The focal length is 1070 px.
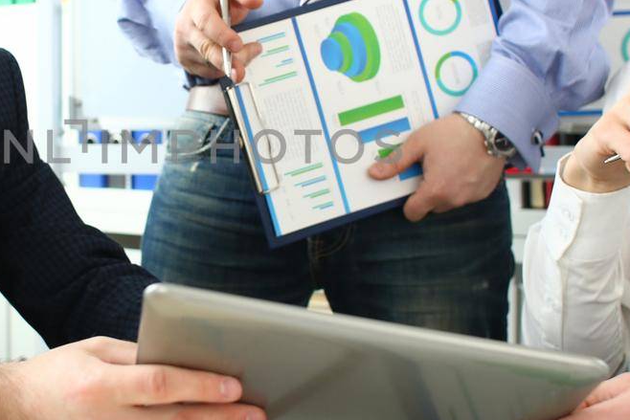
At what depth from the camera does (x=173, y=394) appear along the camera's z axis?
0.78 metres

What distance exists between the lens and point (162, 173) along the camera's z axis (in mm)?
1595

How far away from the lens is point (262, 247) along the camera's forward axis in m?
1.51

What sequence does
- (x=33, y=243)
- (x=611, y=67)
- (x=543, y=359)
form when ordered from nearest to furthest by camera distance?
(x=543, y=359)
(x=33, y=243)
(x=611, y=67)

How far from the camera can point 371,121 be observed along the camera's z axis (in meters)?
1.46

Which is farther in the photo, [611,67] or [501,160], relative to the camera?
[611,67]

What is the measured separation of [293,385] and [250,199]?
0.76m

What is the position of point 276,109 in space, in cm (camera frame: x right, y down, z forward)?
(-5, -13, 140)

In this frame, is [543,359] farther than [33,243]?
No

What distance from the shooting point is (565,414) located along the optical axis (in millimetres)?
804

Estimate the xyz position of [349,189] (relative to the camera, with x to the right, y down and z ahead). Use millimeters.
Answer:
(44, -27, 1438)

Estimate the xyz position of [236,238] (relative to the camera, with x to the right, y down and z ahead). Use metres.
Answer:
(-0.11, 0.04, 1.51)

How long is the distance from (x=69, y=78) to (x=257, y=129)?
137 centimetres

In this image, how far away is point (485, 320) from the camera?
1.52 meters

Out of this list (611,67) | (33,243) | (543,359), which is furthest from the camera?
(611,67)

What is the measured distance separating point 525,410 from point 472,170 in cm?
71

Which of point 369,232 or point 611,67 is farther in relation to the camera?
point 611,67

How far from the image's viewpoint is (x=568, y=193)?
125cm

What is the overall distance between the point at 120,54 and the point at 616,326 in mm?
1594

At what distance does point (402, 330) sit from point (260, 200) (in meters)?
0.76

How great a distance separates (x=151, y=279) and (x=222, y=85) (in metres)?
0.27

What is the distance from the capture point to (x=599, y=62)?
166cm

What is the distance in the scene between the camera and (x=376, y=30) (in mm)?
1428
